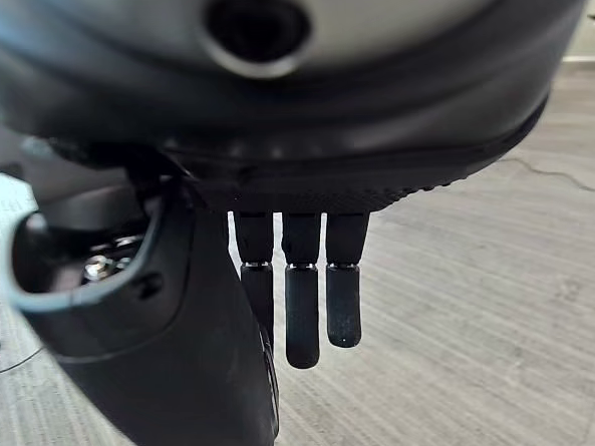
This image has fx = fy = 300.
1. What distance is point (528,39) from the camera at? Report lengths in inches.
About 2.0 inches.
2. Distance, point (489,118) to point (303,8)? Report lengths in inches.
About 1.6 inches.
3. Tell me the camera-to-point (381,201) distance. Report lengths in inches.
About 3.6 inches.
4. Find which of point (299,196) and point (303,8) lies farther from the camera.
Point (299,196).
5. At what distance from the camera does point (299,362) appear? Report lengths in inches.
About 5.3 inches.
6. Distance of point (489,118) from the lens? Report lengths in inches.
About 2.3 inches.
